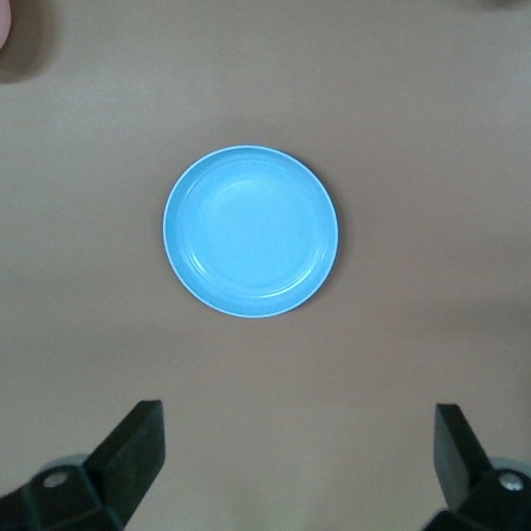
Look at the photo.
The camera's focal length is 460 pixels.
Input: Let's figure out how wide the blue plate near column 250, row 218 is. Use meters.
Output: The real-world width of the blue plate near column 250, row 218 is close to 0.20 meters.
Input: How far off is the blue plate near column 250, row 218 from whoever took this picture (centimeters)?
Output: The camera is separated from the blue plate near column 250, row 218 by 54 centimeters.
